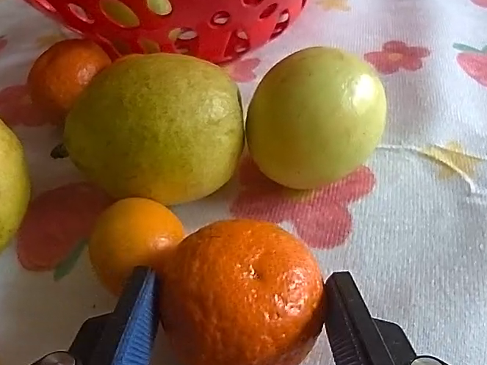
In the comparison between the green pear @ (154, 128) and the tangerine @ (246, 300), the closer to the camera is the tangerine.
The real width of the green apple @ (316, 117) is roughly 2.1 in.
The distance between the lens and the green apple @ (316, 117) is 5.9 in.
